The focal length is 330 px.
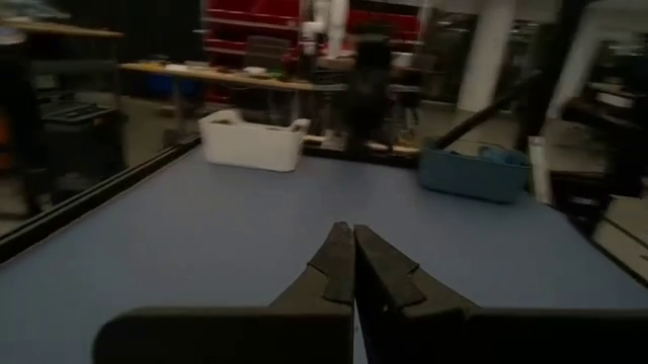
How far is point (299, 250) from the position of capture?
1.323 feet

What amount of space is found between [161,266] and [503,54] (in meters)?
5.125

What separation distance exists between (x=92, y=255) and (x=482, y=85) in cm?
504.8

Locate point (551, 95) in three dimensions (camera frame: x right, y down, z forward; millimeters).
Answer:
(464, -185, 670)

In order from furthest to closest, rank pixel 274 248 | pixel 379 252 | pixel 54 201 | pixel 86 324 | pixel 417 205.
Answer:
pixel 54 201, pixel 417 205, pixel 274 248, pixel 86 324, pixel 379 252

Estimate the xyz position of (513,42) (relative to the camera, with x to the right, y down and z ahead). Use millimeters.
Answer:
(2528, -1922, 4385)

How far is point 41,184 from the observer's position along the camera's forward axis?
166.9cm

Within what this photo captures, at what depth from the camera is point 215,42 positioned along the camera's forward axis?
11.622 feet

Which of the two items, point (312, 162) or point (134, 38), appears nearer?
point (312, 162)

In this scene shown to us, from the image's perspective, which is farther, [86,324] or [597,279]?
[597,279]

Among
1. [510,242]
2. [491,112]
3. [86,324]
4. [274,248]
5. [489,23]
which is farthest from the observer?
[489,23]

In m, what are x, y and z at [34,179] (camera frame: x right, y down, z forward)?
(-1.482, -0.029, 1.649)

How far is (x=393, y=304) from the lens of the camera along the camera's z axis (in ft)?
0.211

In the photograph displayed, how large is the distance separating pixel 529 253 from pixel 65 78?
4411 millimetres

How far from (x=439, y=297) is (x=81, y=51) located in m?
4.502

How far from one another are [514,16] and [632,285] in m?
5.020

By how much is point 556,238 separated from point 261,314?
593 millimetres

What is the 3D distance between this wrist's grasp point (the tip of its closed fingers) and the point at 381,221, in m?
0.389

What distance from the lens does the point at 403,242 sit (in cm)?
44.4

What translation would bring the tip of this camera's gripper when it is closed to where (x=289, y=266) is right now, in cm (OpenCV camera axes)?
(-5.3, 7.3, 26.3)

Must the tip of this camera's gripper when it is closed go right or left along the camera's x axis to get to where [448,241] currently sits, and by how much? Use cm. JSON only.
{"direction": "right", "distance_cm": 16.0}

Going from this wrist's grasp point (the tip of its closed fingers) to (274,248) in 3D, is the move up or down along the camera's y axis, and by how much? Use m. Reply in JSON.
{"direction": "down", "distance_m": 0.058}

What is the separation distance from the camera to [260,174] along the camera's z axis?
624 millimetres

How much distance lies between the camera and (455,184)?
1.998ft

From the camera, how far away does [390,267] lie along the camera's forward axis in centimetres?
7.5

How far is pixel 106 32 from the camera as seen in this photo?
341.9cm

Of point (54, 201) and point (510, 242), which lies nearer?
point (510, 242)
